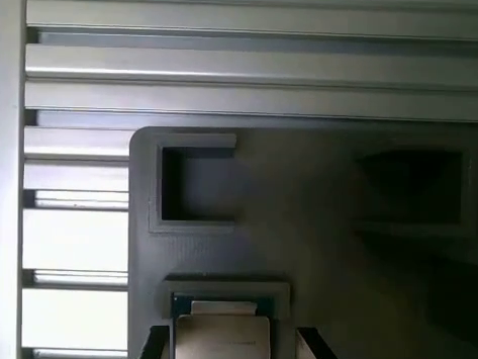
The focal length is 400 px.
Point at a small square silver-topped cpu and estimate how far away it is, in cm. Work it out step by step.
Location: (220, 350)
Endpoints: (175, 355), (270, 355)
Size in the image = 270 - 175 = 95 px
Physical size ≈ 4.3 cm
Depth = focal length × physical size / size in the image = 400 × 4.3 / 95 = 18.1 cm
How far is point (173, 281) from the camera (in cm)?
18.4
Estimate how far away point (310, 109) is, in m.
0.195
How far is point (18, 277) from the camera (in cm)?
19.8
